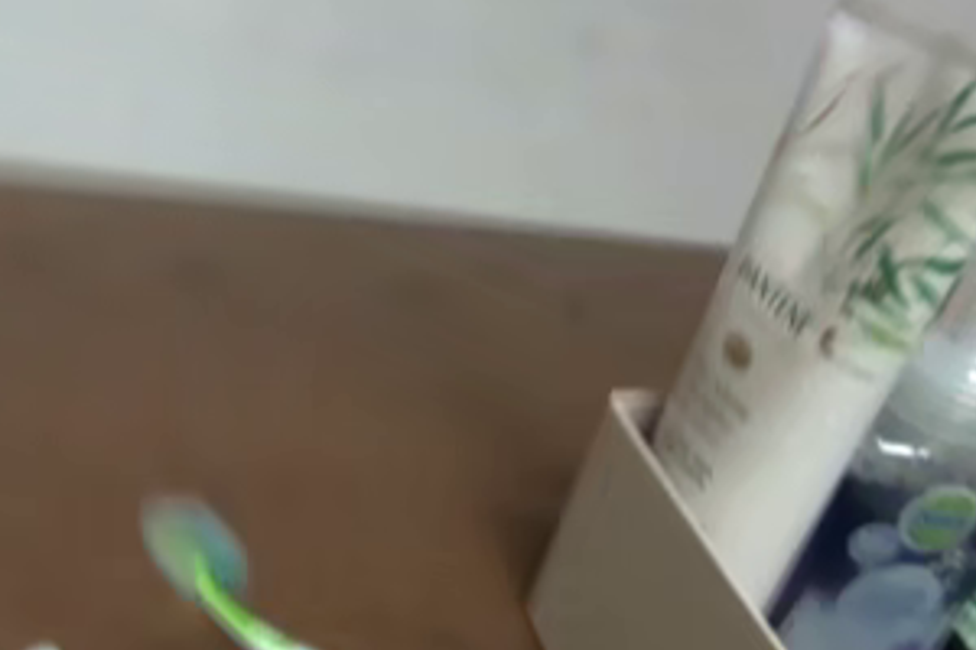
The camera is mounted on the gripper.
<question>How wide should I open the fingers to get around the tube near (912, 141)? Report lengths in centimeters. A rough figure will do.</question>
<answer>5</answer>
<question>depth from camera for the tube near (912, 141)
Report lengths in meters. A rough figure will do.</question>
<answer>0.23</answer>
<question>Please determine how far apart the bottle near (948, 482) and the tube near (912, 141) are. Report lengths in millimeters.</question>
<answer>117</answer>
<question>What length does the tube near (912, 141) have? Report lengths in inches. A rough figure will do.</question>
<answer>5</answer>
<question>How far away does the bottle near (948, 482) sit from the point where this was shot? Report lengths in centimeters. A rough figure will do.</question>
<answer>30</answer>
